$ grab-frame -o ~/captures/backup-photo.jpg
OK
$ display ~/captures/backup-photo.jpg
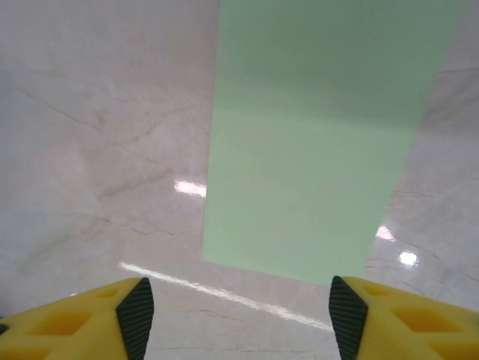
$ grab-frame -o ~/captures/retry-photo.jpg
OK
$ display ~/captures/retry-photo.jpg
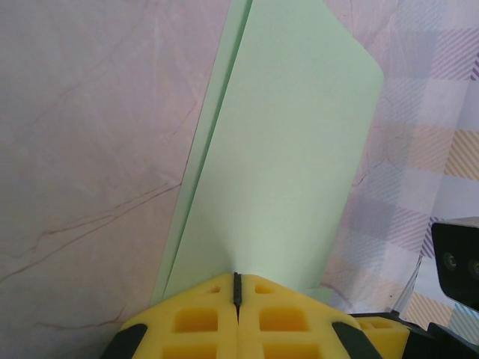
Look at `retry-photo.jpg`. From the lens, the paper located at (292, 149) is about 10 centimeters away.
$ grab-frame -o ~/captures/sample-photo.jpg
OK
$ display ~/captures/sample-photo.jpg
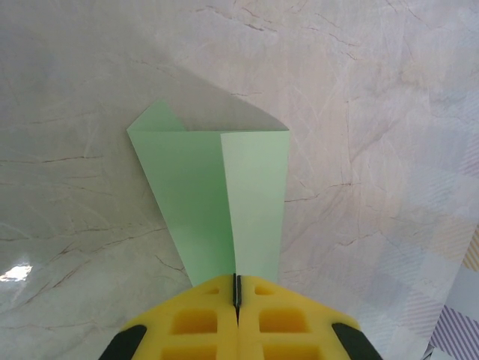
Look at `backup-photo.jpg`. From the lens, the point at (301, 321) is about 20 centimeters away.
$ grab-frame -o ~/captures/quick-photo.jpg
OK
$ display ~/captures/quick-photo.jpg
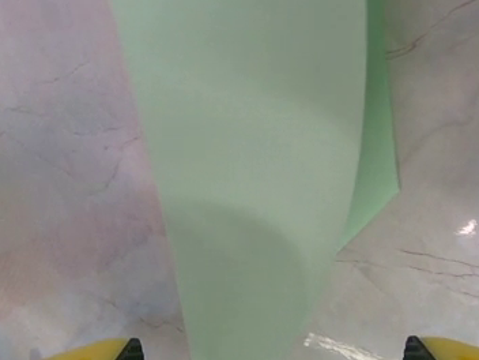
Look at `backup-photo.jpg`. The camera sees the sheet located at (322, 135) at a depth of 15 centimeters.
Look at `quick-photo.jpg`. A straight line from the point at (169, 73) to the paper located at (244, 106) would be 3 centimeters long.
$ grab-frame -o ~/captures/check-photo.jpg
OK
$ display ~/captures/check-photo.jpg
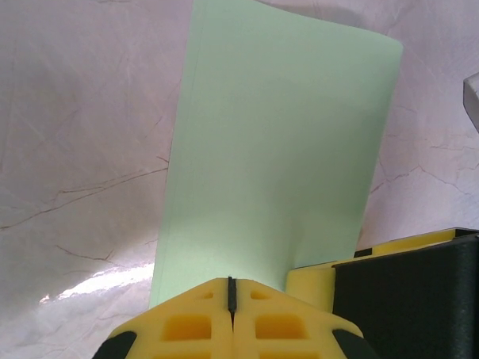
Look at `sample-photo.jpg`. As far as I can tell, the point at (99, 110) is 9 centimeters from the camera.
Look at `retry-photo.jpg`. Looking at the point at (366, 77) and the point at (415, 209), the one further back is the point at (415, 209).
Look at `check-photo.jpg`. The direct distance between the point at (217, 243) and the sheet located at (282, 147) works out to 5 centimeters.
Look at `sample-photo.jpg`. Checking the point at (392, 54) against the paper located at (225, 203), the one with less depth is the paper located at (225, 203).
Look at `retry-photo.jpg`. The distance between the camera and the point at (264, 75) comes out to 8 centimeters.
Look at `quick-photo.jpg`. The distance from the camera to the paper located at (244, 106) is 15 centimeters.
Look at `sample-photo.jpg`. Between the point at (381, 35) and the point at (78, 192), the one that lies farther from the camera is the point at (381, 35).
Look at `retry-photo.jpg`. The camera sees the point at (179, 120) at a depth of 6 centimeters.
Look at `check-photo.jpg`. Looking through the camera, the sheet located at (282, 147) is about 14 centimeters away.
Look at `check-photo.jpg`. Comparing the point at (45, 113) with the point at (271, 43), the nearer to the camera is the point at (45, 113).
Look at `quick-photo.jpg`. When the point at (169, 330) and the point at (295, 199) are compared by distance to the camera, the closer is the point at (295, 199).
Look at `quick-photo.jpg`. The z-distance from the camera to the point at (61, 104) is 22 centimeters.
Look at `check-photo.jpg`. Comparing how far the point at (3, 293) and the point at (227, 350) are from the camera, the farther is the point at (3, 293).
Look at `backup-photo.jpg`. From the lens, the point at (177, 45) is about 15 centimeters away.
